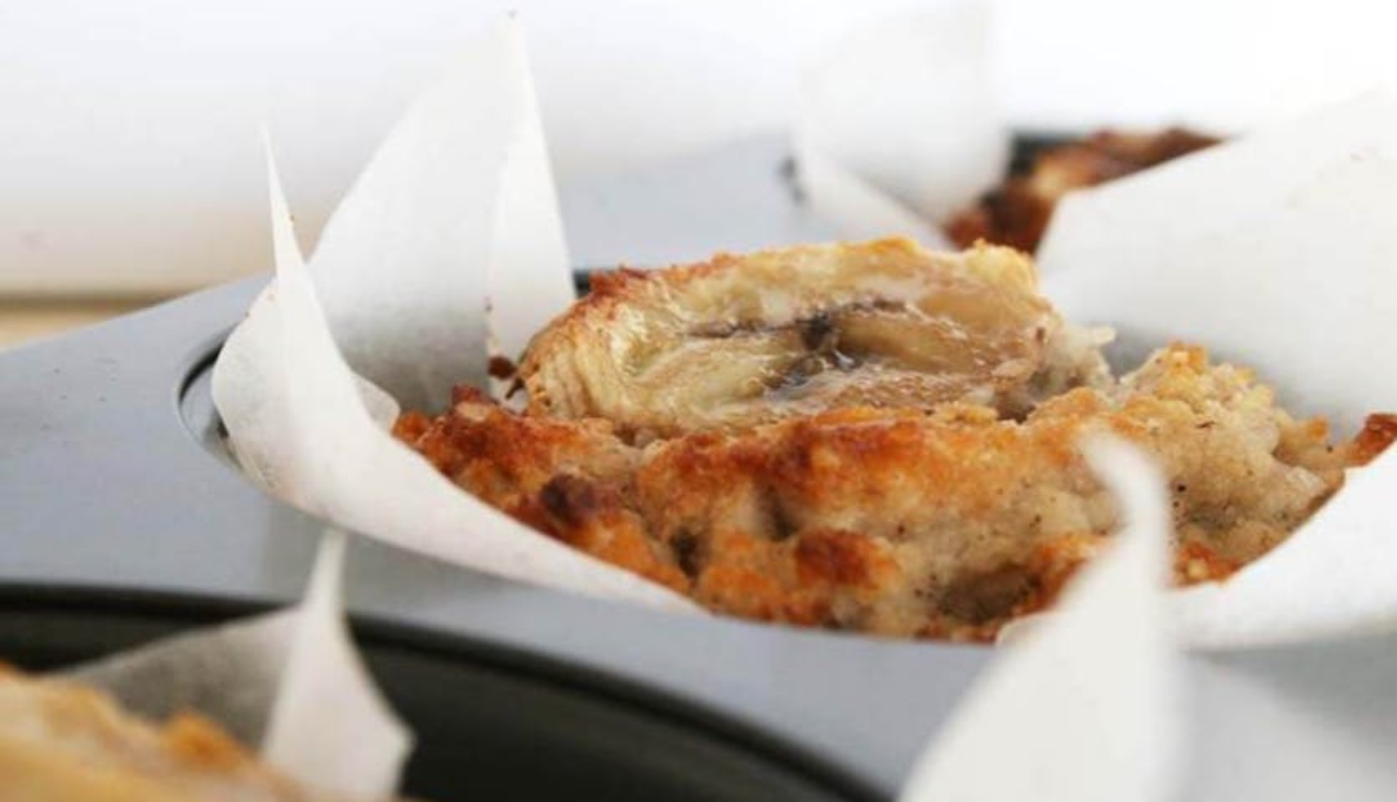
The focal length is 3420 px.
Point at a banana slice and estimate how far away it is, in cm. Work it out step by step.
Position in the image: (806, 340)
Endpoints: (525, 360), (1097, 340)
Size in pixels = √((1097 − 525)² + (360 − 340)²) = 572 px
Physical size ≈ 4.0 cm
Distance = focal length × physical size ÷ size in pixels = 3420 × 4.0 ÷ 572 = 23.9 cm
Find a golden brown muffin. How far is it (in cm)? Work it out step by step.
Position in the image: (871, 441)
Endpoints: (403, 421), (1372, 455)
Size in pixels = √((1372 − 403)² + (455 − 421)²) = 970 px
Physical size ≈ 6.2 cm
Distance = focal length × physical size ÷ size in pixels = 3420 × 6.2 ÷ 970 = 21.9 cm
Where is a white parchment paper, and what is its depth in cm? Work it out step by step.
Position in the image: (413, 328)
Endpoints: (383, 538), (468, 47)
Size in pixels = √((468 − 383)² + (538 − 47)²) = 498 px
Physical size ≈ 3.6 cm
Distance = focal length × physical size ÷ size in pixels = 3420 × 3.6 ÷ 498 = 24.7 cm
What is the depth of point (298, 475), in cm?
21.2
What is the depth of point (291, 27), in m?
0.33
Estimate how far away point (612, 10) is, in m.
0.35
